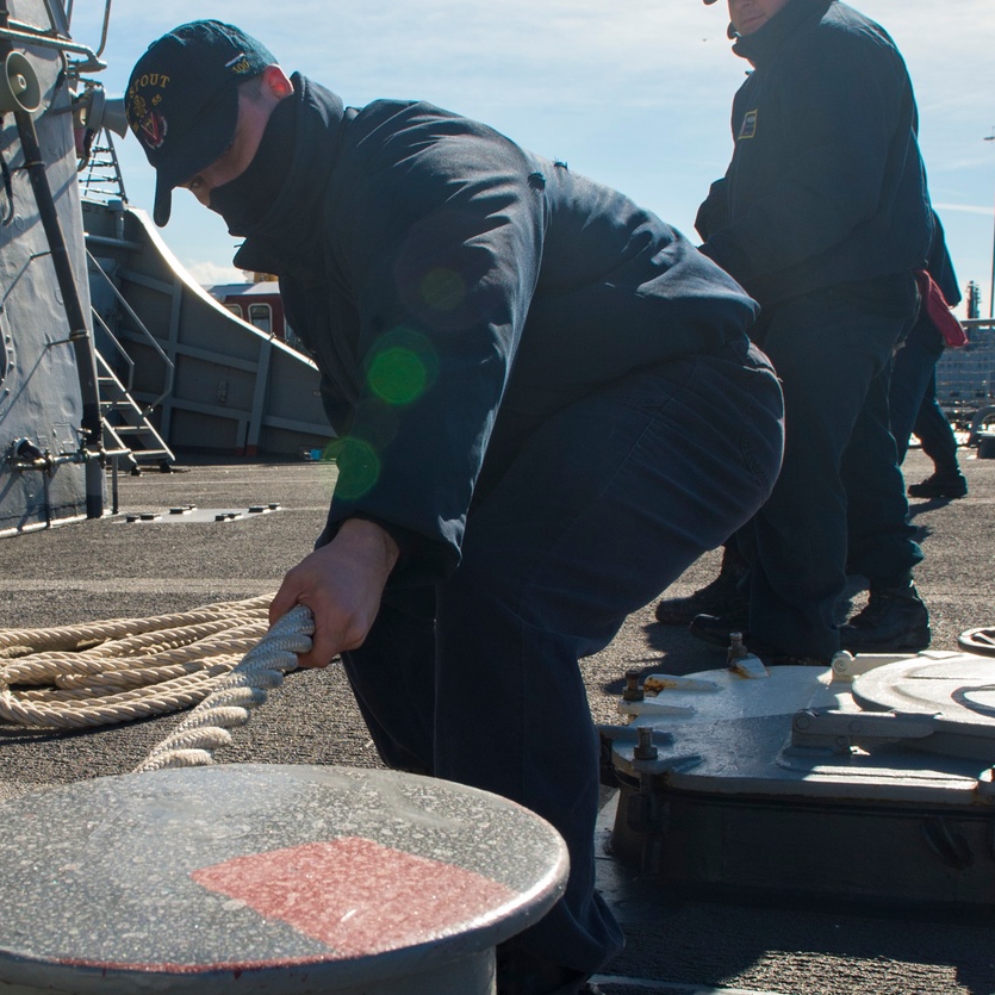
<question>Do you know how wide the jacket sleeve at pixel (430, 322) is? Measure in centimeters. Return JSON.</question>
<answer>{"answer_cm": 18.5}</answer>
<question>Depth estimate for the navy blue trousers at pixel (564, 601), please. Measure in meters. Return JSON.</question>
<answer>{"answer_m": 2.580}</answer>
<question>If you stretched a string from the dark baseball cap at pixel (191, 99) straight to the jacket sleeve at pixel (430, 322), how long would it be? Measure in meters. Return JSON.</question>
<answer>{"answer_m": 0.553}</answer>
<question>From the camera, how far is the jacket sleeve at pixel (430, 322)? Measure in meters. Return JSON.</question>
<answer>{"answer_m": 2.350}</answer>
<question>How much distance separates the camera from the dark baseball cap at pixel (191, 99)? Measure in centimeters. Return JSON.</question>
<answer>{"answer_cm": 266.7}</answer>
